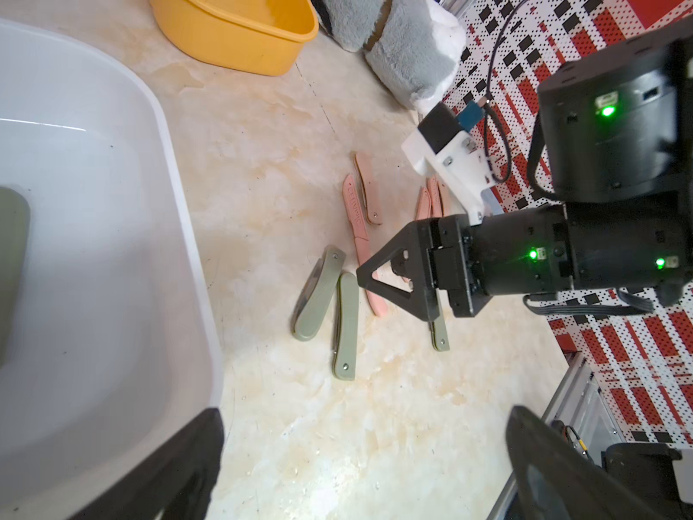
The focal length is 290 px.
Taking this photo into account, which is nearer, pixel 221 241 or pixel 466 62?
pixel 221 241

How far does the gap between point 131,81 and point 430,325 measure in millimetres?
348

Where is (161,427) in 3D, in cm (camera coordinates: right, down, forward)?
(-11.5, 9.8, 19.0)

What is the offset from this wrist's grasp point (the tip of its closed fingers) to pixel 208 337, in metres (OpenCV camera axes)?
(-0.081, -0.009, 0.070)

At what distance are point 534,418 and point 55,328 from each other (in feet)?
0.814

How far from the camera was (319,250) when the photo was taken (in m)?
0.308

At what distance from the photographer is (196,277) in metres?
0.172

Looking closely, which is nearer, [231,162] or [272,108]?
[231,162]

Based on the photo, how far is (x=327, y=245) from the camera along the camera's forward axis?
316 millimetres

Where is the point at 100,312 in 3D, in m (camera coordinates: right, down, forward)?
(-0.157, 0.031, 0.196)

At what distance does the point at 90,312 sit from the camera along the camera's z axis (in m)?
0.193

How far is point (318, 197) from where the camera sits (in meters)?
0.331

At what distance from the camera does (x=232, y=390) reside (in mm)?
222

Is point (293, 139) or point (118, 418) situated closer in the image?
point (118, 418)

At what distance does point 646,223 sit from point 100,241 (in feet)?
1.093

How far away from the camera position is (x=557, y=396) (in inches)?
18.41

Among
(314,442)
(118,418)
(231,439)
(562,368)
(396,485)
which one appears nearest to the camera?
(118,418)

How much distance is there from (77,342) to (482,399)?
40.0 cm

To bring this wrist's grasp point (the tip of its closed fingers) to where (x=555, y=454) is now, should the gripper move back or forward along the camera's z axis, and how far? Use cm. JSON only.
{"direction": "back", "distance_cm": 2.6}

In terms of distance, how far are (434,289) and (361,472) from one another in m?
0.167

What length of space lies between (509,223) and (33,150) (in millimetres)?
325

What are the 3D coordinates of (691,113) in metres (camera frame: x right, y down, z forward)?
(0.142, -0.057, 0.112)

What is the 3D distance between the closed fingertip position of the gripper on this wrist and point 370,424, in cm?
20.1

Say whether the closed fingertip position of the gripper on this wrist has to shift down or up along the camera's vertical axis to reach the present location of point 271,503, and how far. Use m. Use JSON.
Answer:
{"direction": "down", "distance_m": 0.112}

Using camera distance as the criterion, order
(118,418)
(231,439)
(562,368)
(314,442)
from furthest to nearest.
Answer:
(562,368) > (314,442) > (231,439) > (118,418)

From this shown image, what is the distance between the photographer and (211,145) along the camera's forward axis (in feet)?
0.918

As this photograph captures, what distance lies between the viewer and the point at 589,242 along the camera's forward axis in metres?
0.162
